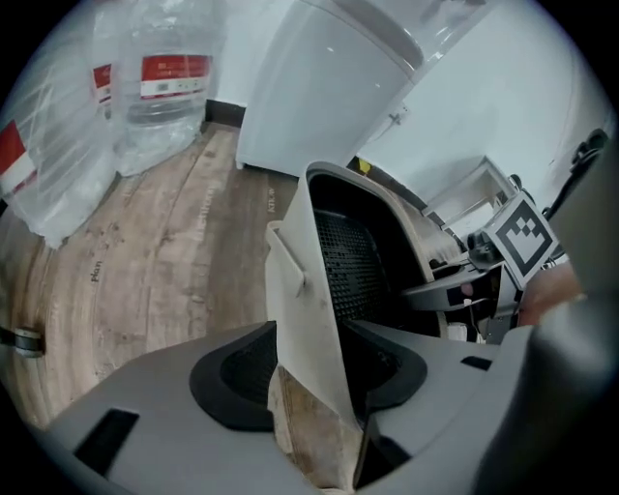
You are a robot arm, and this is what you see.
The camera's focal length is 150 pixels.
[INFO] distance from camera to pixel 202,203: 256mm
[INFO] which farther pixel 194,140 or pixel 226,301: pixel 194,140
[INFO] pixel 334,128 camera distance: 275mm
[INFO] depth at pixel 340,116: 249mm
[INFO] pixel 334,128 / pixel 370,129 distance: 94mm
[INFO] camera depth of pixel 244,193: 307mm
